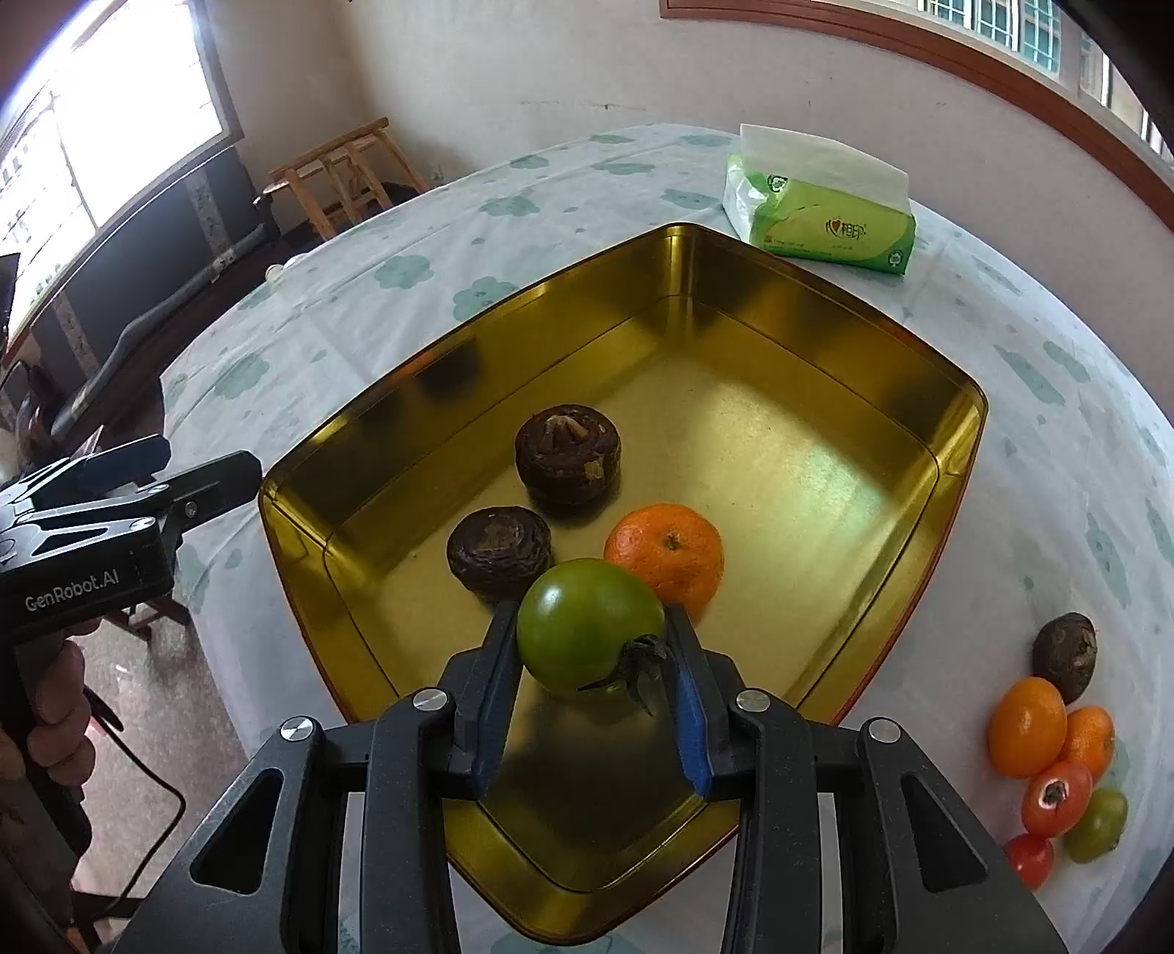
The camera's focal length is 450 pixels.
If this image were projected onto a thin translucent screen, which side of the green tomato at column 588, row 624 would the green tissue pack at column 822, row 213 seem to be on, right or left, to someone standing beside the projector?
Right
Once the picture is given a quarter turn to the right, is the green tissue pack at column 822, row 213 positioned higher or lower than the green tomato at column 588, row 624?
Lower
With +z pointing forward from the camera, does the green tomato at column 588, row 624 have the greater z coordinate compared with the green tissue pack at column 822, row 213?
No
First claim: the green tomato at column 588, row 624 is closer to the camera than the green tissue pack at column 822, row 213. Second claim: the green tissue pack at column 822, row 213 is closer to the camera than the green tomato at column 588, row 624. Which should be accepted, the second claim or the first claim?
The first claim
